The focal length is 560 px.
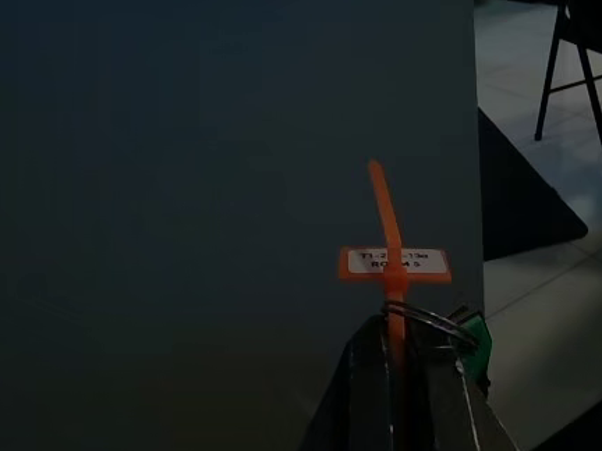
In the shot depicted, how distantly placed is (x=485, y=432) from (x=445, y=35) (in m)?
0.46

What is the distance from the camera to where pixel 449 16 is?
0.47 meters

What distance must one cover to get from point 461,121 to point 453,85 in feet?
0.13

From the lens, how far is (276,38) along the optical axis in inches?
16.58

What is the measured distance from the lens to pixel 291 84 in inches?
17.33

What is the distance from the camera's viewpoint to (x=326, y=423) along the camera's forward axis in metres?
0.08

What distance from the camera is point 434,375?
82 mm

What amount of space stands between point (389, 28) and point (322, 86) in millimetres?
72

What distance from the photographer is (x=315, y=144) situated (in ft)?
1.55

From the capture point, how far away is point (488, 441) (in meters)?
0.07

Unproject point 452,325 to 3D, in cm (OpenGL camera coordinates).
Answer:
(2.9, -1.9, -10.4)

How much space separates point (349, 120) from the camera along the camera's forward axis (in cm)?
47.5

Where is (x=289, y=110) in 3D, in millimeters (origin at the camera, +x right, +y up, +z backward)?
(-8, 89, -449)

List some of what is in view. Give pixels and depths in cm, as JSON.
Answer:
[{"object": "orange tag", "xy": [388, 256], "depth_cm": 12.1}]
